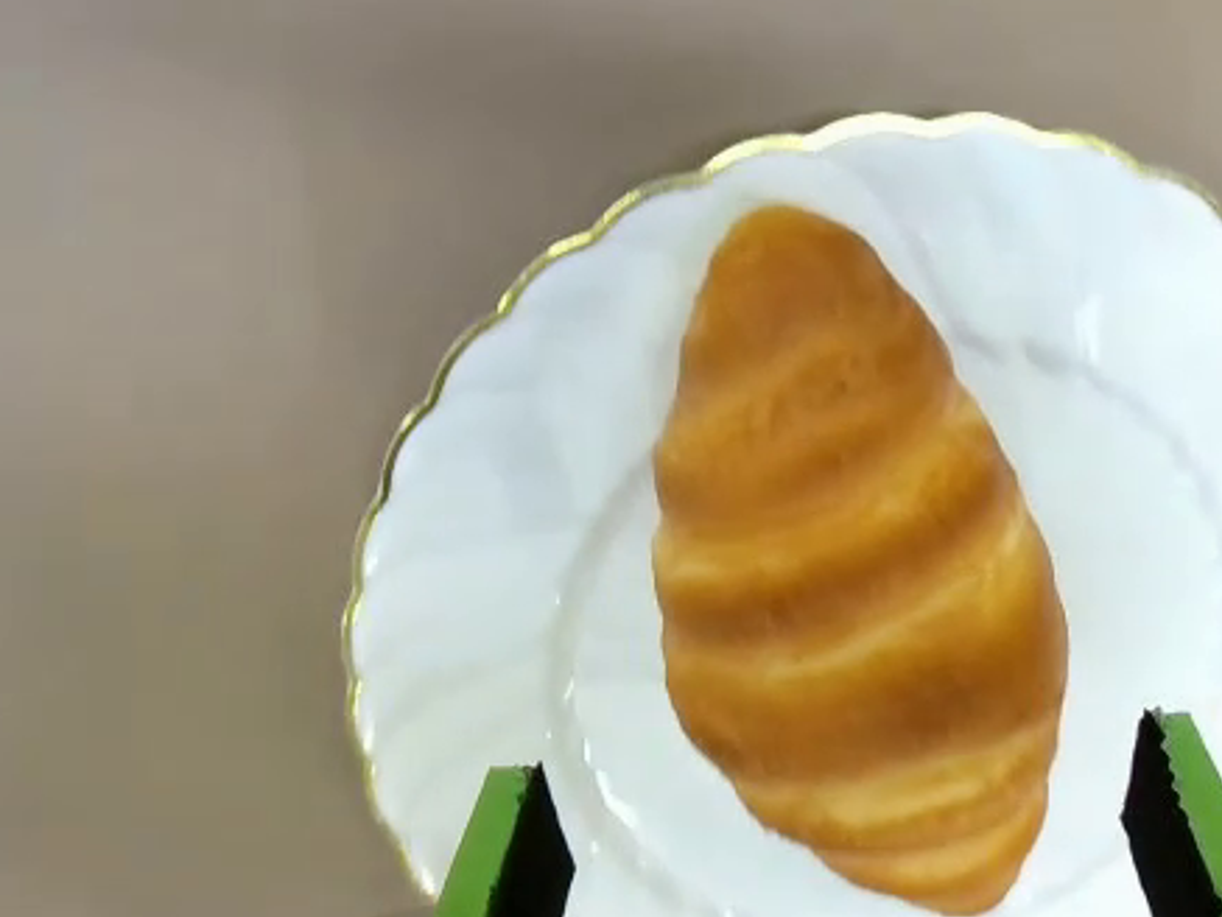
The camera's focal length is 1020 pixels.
Prompt: Is the gripper opening of 10 cm too narrow to fit around the croissant? Reply YES or NO.
Response: NO.

Prompt: For the croissant to end up at the plate at [1178, 406], does it shift right or left?
Response: right

Prompt: To be placed on the plate at [1178, 406], does the croissant have to go down or up in the frame?
Response: up

